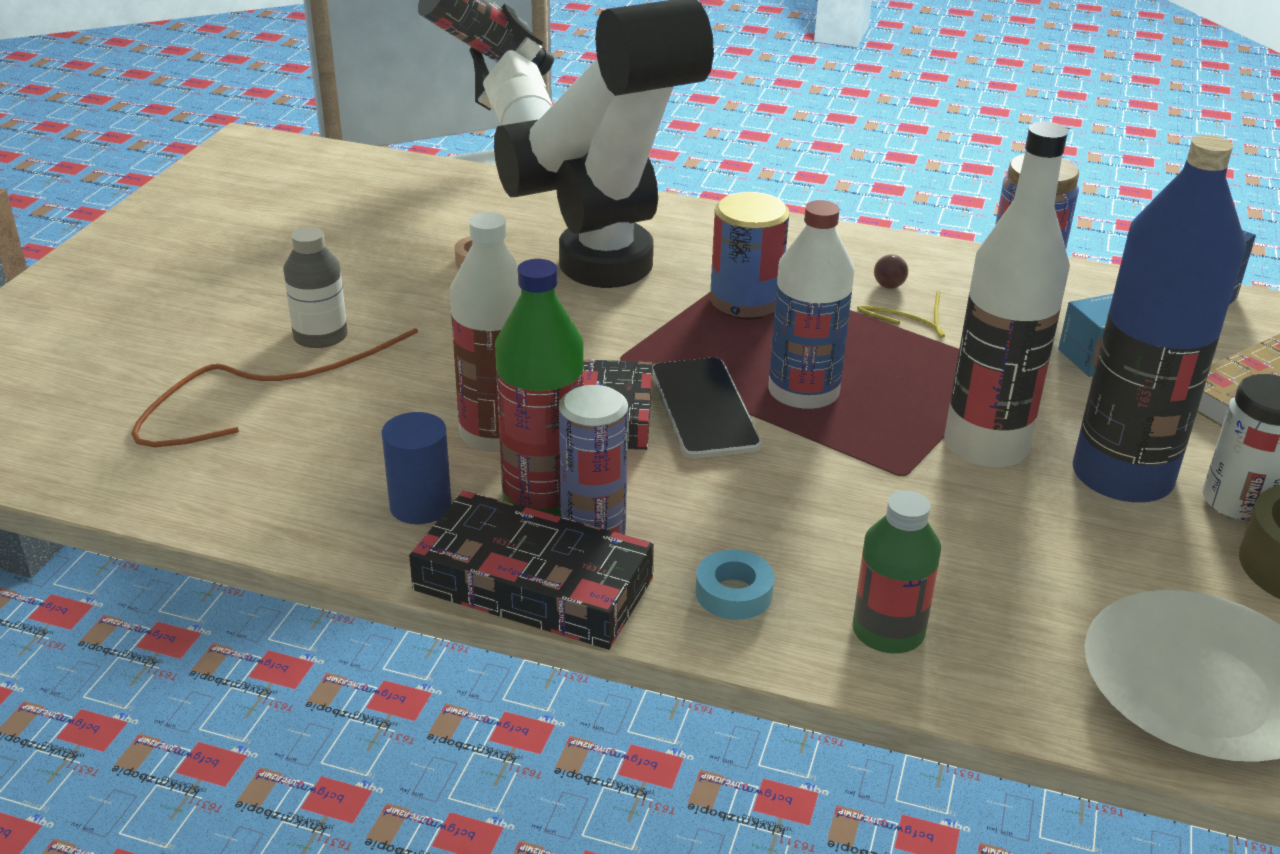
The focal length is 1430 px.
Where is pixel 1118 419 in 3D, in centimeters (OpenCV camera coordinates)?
(39.7, -0.6, 118.3)

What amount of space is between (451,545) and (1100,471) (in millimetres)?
554

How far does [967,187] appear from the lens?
3.558 meters

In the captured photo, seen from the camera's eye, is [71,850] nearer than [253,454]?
No

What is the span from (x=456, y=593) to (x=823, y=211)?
0.457 m

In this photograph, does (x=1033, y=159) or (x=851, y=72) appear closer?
(x=1033, y=159)

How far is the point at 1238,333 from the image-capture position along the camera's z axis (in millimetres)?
1449

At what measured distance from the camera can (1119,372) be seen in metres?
1.164

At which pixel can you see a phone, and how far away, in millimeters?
(705,408), 1305 millimeters

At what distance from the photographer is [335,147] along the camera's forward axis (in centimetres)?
177.2

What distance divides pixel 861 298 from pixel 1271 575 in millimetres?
522

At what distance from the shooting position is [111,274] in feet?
4.936

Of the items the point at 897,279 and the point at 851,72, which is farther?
the point at 851,72

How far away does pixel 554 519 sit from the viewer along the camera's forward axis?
1126 millimetres

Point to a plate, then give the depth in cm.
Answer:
(1191, 671), 104.9 cm

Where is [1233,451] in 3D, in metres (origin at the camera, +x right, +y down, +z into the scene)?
(0.487, 0.020, 1.169)

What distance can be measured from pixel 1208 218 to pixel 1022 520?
0.936 feet

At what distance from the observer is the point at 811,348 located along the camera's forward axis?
128.4cm

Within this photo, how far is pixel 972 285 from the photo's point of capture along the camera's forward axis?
119.0 cm
